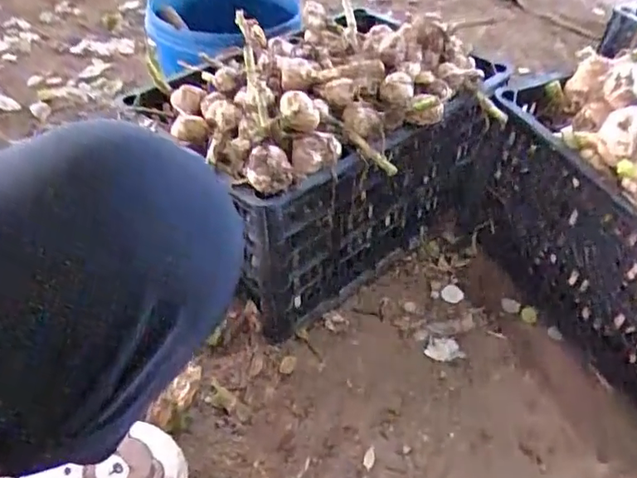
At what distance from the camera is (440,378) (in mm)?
659

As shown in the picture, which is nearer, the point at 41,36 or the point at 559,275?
the point at 559,275

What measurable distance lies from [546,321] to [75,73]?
1.05 m

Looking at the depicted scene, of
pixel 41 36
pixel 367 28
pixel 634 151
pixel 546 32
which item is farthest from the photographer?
pixel 546 32

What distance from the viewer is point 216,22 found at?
1.02 meters

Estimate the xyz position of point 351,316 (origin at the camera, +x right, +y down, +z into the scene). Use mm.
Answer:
(44, 103, 730)

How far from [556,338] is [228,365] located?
16.84 inches

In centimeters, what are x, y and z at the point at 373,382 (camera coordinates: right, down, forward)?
(6.6, 17.1, 65.3)

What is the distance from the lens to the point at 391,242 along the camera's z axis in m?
0.80

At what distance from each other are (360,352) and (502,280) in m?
0.23

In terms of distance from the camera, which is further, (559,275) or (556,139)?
(559,275)

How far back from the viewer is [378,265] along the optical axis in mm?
784

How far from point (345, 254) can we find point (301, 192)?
160 millimetres

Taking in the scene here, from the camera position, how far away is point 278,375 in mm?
648

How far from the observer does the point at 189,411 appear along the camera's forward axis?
628mm

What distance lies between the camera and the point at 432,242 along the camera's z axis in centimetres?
80.2

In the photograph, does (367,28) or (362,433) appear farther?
(367,28)

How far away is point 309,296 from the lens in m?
0.69

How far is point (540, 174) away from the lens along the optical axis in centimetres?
69.6

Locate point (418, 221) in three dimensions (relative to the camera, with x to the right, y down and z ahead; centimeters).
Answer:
(14.7, -2.5, 80.4)

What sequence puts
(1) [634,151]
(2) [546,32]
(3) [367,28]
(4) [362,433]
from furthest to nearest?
(2) [546,32], (3) [367,28], (4) [362,433], (1) [634,151]

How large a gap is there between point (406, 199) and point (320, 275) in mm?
168

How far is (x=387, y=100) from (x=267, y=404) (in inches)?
14.46
